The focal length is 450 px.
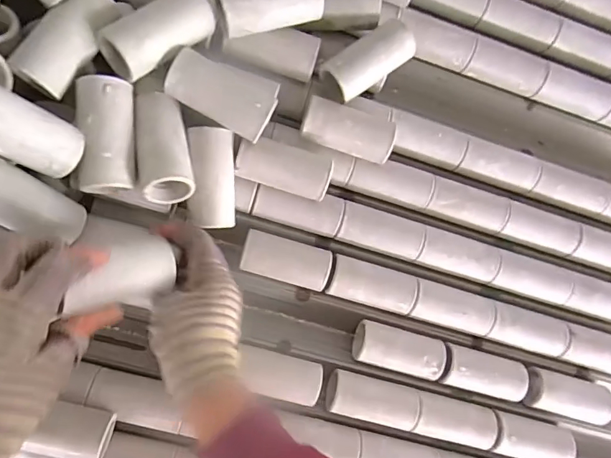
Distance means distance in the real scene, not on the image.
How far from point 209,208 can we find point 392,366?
0.740 feet

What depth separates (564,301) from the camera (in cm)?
45.8

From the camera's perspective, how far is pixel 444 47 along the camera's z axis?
0.452 m

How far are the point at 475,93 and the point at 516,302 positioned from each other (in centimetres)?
22.4

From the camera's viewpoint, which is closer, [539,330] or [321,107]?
[321,107]

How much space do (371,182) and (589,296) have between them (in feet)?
0.824

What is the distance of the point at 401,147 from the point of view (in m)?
0.447

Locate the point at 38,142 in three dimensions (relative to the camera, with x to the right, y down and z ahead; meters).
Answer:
(-0.177, -0.057, 0.299)

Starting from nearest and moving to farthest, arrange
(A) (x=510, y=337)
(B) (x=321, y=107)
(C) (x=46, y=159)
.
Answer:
1. (C) (x=46, y=159)
2. (B) (x=321, y=107)
3. (A) (x=510, y=337)

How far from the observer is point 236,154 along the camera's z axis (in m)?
0.385

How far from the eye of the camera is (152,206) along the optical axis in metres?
0.369

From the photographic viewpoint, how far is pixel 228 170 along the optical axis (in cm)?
38.4

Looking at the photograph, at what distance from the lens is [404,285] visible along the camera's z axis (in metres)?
0.433

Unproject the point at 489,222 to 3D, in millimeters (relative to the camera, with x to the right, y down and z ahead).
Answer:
(184, -7, 451)

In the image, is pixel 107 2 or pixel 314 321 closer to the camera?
pixel 107 2

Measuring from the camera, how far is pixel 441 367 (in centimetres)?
43.3

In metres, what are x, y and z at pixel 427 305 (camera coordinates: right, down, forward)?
(0.118, 0.074, 0.435)

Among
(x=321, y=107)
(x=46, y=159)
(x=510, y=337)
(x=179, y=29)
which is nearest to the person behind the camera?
(x=46, y=159)

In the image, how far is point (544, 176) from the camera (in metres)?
0.453

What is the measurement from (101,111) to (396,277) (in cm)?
29.1

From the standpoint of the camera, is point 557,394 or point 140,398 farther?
point 557,394

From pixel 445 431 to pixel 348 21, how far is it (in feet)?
1.283

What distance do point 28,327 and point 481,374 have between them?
380 millimetres
